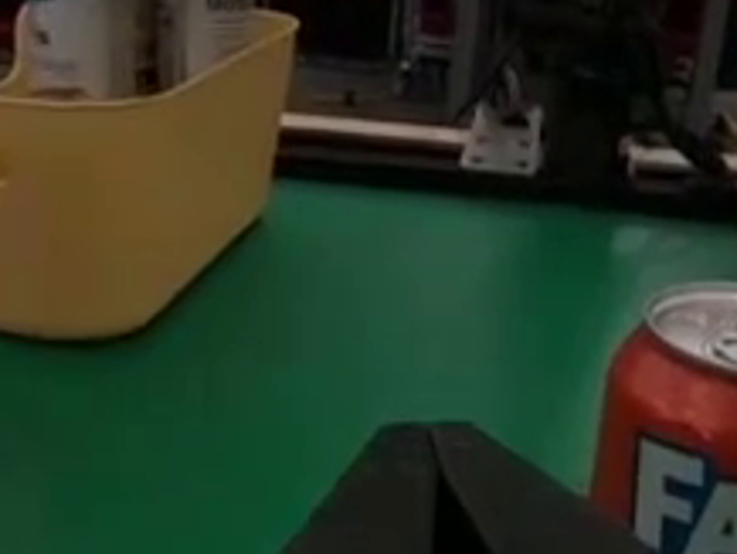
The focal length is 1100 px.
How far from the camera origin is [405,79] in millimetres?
3638

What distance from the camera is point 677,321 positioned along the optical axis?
0.901 ft

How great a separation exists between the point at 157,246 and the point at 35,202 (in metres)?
0.064

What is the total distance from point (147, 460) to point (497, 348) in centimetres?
18.9

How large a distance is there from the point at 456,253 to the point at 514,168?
0.444 ft

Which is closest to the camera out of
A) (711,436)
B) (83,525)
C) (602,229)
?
(711,436)

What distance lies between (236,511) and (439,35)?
3.383m

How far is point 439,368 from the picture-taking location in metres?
0.514

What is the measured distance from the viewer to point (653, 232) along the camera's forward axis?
2.318ft

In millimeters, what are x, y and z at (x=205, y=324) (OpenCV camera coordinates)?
(-81, 24, 542)

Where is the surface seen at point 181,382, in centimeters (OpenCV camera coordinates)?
(-8.3, 4.7, 48.4)

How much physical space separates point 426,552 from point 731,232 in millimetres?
680

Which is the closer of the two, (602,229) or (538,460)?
(538,460)

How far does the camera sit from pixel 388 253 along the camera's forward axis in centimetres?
64.8

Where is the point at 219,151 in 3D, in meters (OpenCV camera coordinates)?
(-0.077, -0.064, 0.561)

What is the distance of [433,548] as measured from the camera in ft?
0.263

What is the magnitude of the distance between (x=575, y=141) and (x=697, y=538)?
514mm

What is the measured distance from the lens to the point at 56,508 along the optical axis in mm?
390

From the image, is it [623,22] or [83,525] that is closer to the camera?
[83,525]

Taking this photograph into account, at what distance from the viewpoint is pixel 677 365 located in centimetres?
25.9

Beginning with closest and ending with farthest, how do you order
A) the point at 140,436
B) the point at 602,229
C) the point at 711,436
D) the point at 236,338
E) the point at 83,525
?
the point at 711,436 → the point at 83,525 → the point at 140,436 → the point at 236,338 → the point at 602,229

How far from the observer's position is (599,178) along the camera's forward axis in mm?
749

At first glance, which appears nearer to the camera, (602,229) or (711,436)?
(711,436)
